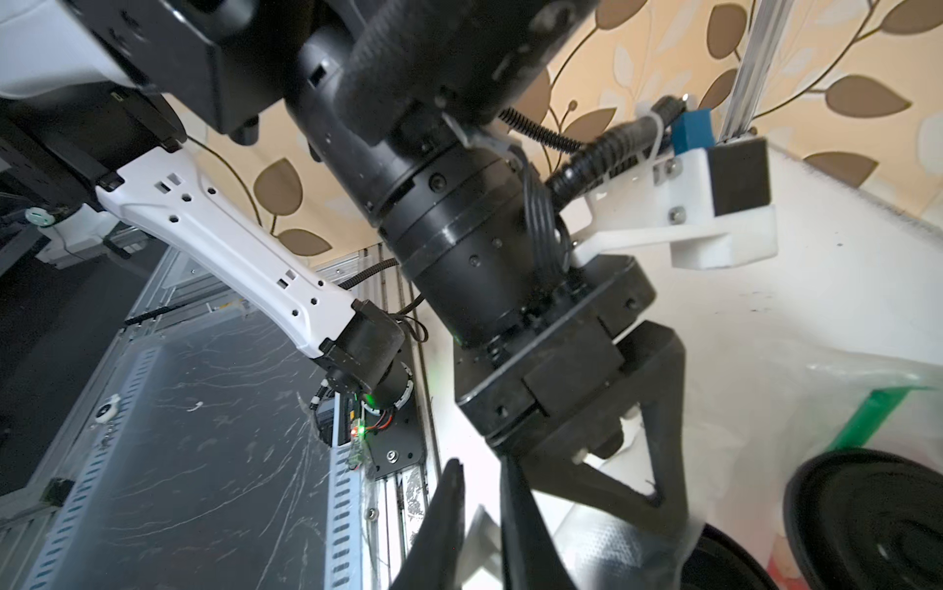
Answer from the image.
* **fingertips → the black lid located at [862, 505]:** 7.7 inches
